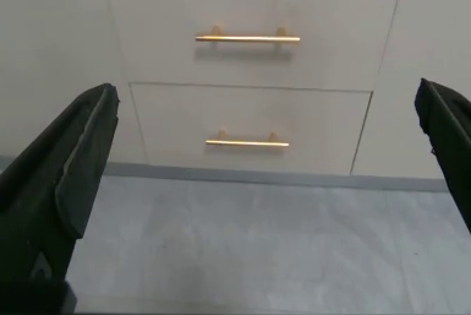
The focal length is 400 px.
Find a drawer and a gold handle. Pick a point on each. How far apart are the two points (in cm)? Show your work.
Drawer: at (185, 113), depth ≈ 72.3 cm
Gold handle: at (283, 37), depth ≈ 60.4 cm
Offset across the image ≈ 20.2 cm
Depth offset = 72.3 − 60.4 = 11.9 cm
Straight-line distance = √(offset across the image² + depth offset²) = √(20.2² + 11.9²) = 23.4 cm
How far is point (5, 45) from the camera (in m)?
0.645
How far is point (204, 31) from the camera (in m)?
0.604
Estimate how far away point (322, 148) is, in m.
0.775
